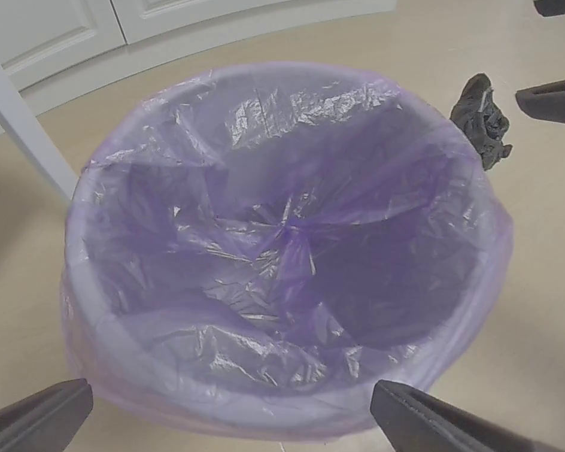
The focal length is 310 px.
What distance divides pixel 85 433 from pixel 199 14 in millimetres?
820

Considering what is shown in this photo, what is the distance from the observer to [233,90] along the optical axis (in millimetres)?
209

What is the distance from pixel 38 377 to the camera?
0.29 meters

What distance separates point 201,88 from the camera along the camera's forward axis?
201 mm

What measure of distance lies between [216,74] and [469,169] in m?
0.17

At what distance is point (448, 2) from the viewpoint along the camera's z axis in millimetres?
959

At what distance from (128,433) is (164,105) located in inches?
13.31

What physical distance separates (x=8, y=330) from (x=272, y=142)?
0.45 metres

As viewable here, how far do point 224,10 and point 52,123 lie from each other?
48.9 cm

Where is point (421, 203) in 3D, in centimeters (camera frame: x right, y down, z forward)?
(8.4, -1.3, 18.1)

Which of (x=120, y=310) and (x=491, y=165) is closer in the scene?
(x=120, y=310)

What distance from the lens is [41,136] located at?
23.4 cm

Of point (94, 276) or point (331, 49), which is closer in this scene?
point (94, 276)

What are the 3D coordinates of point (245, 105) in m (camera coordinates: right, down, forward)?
(-0.025, -0.087, 0.214)

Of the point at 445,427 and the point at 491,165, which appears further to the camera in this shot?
the point at 491,165

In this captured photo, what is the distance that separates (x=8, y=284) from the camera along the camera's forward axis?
36.1 cm

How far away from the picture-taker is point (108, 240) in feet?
0.50

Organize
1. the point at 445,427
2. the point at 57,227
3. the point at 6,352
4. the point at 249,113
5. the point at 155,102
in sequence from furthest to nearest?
the point at 57,227 > the point at 6,352 > the point at 249,113 > the point at 155,102 > the point at 445,427

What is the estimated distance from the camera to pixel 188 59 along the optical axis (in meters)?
0.69

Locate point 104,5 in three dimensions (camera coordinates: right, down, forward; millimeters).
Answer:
(-352, -471, 495)

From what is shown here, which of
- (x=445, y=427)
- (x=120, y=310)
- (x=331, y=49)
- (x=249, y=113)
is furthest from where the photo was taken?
(x=331, y=49)

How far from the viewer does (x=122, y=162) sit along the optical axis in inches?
6.78

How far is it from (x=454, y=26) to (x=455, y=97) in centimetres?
44.4
